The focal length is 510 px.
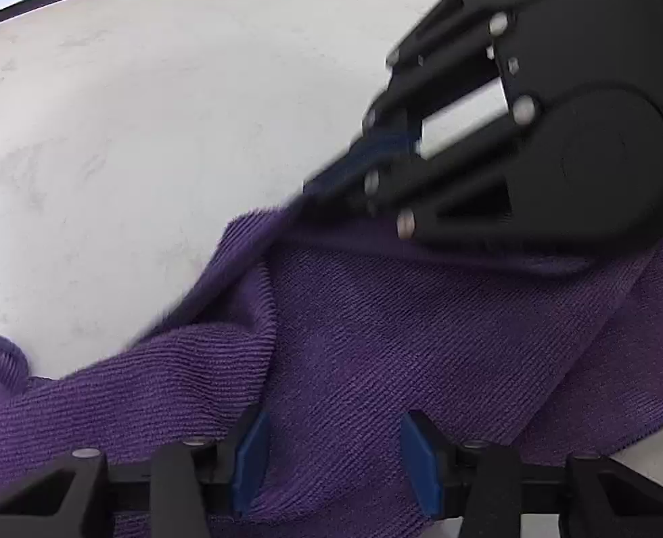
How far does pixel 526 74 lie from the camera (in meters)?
0.13

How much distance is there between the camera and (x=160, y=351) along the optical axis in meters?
0.16

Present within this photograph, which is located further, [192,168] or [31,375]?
[192,168]

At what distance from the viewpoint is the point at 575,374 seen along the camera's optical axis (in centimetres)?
18.4

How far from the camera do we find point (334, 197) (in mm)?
184

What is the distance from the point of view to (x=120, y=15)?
1.206 ft

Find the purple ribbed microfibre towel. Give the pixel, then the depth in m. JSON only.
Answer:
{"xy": [392, 353], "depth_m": 0.173}

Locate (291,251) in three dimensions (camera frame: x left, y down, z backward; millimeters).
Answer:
(16, -7, -206)

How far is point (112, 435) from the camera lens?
0.14 m

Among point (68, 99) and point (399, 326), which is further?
point (68, 99)

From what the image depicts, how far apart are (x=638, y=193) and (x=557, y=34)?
2.22 inches

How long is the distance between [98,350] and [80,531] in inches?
5.42

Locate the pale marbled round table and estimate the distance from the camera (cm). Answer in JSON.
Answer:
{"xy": [88, 144], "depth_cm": 26.3}

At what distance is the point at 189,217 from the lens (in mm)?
230

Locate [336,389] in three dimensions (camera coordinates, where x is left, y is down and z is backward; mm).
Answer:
(-2, 40, -165)

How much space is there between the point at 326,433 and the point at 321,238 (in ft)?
0.26

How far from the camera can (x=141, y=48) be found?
0.33 metres

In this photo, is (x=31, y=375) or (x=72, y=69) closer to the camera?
(x=31, y=375)

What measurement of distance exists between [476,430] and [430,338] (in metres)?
0.04
